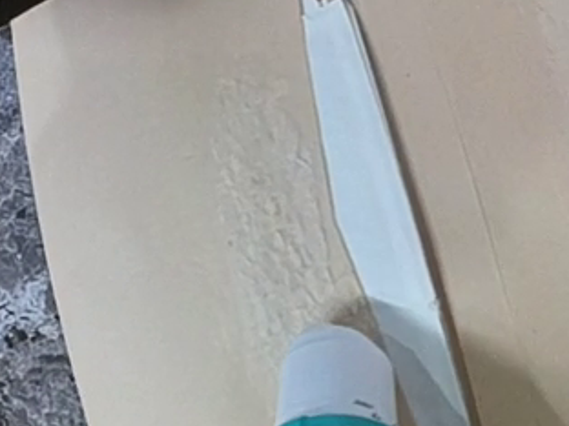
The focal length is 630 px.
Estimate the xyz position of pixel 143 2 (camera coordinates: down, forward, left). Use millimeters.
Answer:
(-52, 145, 35)

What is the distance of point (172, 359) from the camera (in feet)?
0.457

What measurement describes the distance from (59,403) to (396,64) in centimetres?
12.5

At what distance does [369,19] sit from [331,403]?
0.072 metres

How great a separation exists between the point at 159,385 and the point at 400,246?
0.221ft

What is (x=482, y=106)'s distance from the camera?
10.7 cm

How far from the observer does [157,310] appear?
141 millimetres

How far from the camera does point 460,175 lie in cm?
10.9

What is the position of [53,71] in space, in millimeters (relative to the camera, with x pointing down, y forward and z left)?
(-39, 160, 63)

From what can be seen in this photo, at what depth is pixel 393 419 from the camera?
0.323 ft

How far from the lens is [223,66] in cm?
13.4

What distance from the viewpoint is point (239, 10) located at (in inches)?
5.20

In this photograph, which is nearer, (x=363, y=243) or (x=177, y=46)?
(x=363, y=243)

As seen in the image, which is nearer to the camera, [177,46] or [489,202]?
[489,202]

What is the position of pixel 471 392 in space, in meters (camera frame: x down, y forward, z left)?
(0.033, 0.107, -0.034)

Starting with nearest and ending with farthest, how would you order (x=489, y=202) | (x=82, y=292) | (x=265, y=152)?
(x=489, y=202)
(x=265, y=152)
(x=82, y=292)

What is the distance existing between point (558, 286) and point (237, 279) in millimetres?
65

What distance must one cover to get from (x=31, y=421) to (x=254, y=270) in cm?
9.3

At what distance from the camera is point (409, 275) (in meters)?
0.113

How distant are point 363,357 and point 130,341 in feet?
0.216

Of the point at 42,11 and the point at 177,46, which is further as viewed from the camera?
the point at 42,11

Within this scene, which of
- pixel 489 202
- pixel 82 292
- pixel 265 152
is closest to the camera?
pixel 489 202

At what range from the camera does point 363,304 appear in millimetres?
117
